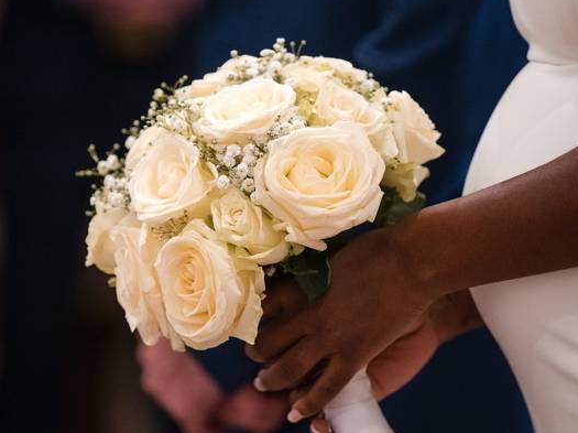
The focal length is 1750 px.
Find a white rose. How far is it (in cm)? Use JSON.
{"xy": [320, 182], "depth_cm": 122.9}
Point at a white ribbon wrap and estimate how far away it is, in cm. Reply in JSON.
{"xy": [360, 425], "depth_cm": 135.1}
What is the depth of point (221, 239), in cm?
125.2
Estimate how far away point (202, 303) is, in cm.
124.5
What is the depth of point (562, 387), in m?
1.30
